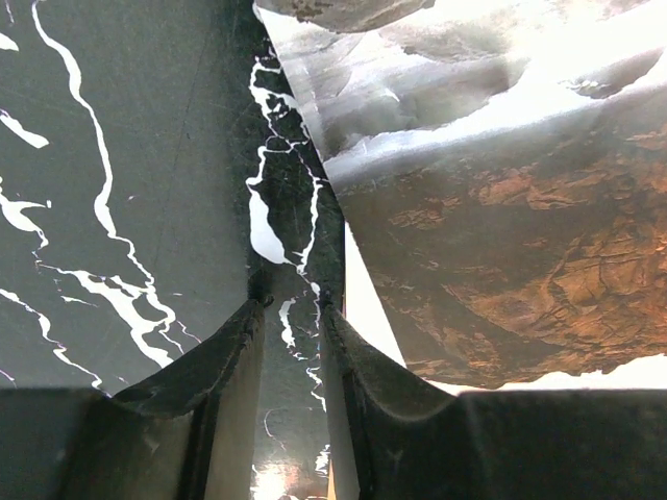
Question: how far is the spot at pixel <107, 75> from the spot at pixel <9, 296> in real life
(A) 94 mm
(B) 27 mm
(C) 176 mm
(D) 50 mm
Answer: (A) 94 mm

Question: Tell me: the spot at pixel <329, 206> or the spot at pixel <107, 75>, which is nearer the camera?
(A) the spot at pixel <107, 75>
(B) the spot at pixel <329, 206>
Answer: (A) the spot at pixel <107, 75>

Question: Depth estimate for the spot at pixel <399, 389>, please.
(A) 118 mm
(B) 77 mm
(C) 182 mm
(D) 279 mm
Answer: (B) 77 mm

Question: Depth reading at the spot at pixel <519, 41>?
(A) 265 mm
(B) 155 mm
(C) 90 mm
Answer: (C) 90 mm

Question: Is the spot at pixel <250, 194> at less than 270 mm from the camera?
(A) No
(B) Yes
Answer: (B) Yes

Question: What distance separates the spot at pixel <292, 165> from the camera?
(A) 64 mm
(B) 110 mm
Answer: (B) 110 mm

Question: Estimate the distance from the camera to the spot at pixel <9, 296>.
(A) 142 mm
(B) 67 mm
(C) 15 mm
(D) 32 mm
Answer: (A) 142 mm

